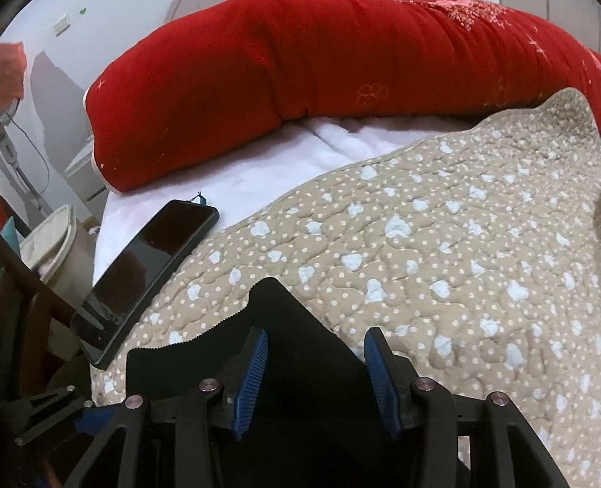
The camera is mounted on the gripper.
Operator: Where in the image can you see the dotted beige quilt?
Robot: (457, 244)
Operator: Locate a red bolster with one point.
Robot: (331, 67)
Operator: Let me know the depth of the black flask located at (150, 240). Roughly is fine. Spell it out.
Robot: Not in the image.
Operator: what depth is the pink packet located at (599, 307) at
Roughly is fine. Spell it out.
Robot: Pink packet not visible.
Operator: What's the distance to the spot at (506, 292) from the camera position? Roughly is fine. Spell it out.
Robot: One hundred twenty-four millimetres.
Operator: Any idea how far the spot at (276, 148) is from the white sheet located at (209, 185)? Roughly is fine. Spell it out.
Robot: Eighty-three millimetres.
